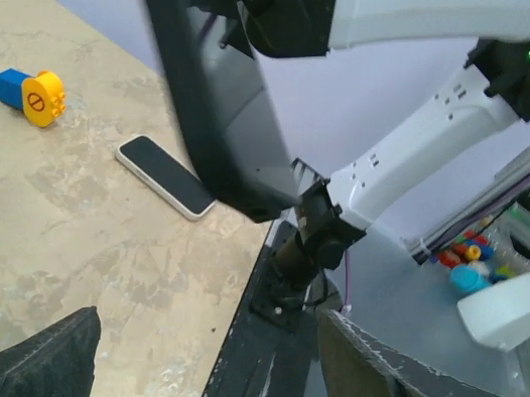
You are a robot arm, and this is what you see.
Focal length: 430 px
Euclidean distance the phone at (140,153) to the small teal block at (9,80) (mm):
183
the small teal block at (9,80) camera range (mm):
531
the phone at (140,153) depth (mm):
614
